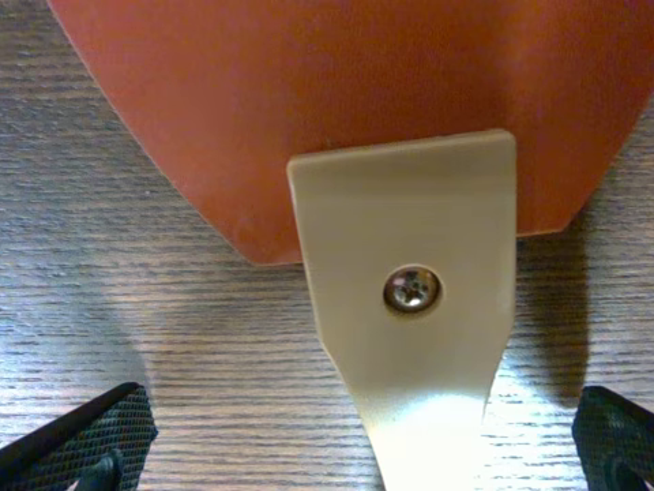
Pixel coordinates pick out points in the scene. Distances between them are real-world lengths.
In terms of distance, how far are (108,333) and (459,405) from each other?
0.249 ft

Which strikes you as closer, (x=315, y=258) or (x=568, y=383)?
(x=315, y=258)

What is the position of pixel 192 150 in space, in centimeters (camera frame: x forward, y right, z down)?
(6.9, -2.0, -1.4)

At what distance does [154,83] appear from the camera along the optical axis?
6.6 centimetres

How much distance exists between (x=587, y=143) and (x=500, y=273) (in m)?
0.024

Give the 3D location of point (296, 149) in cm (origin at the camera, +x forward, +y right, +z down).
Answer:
(6.7, -0.4, -1.4)

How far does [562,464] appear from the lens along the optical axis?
10.3cm

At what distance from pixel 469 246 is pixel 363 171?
21mm

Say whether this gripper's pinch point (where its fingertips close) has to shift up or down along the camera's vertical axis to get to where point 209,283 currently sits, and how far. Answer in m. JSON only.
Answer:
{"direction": "up", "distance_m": 0.027}

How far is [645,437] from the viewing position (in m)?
0.068

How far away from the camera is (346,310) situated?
75 mm

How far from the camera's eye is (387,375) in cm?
7.9

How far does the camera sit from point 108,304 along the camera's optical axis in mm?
97

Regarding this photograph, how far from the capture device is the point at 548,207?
67 millimetres

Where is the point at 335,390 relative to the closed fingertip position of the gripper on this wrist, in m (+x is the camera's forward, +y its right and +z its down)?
(0.006, -0.005, -0.001)

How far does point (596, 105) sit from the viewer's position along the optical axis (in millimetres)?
61

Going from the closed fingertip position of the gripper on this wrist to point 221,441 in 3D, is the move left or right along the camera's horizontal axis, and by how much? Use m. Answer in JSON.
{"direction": "left", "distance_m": 0.032}

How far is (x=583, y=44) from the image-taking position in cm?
5.7

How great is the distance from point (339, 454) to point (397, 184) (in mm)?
73

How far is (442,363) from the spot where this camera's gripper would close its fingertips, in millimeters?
26

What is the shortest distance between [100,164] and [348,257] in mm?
52

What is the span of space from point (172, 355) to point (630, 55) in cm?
10.1

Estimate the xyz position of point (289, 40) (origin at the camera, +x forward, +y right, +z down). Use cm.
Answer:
(6.1, -0.5, -2.8)

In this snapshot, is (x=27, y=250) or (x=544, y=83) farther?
(x=27, y=250)

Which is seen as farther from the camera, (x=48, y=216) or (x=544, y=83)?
(x=48, y=216)
